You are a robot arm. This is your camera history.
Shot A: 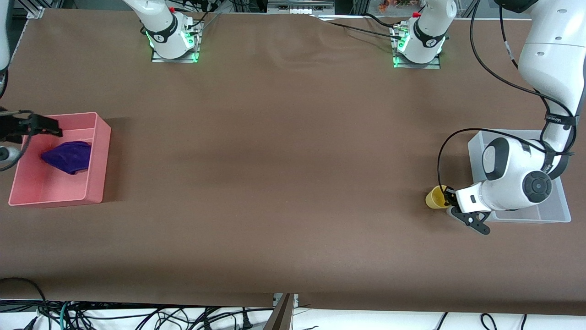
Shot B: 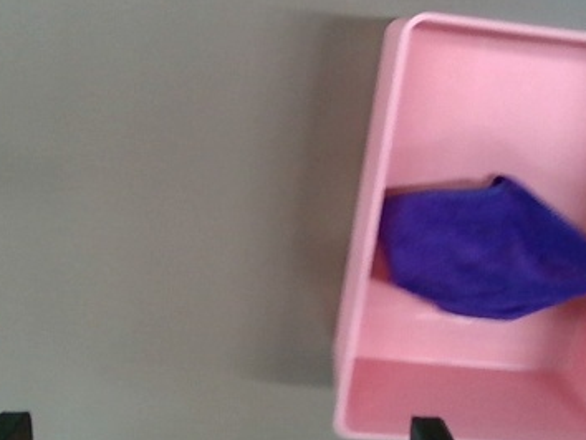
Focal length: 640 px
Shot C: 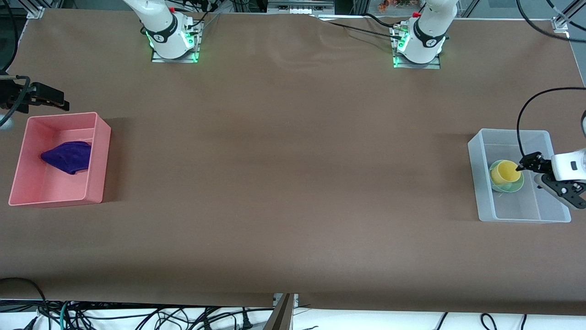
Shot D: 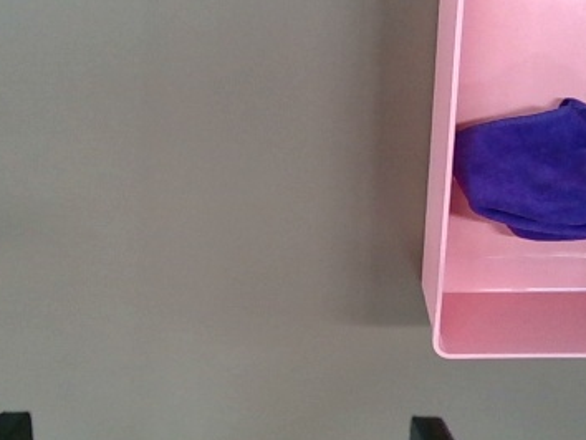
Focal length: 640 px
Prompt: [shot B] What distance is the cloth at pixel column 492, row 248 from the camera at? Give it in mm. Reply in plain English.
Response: The camera is separated from the cloth at pixel column 492, row 248 by 520 millimeters.

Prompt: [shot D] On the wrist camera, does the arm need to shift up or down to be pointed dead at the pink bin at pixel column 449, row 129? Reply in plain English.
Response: Judging by the wrist camera, the tool tip reaches alignment with the pink bin at pixel column 449, row 129 by moving up.

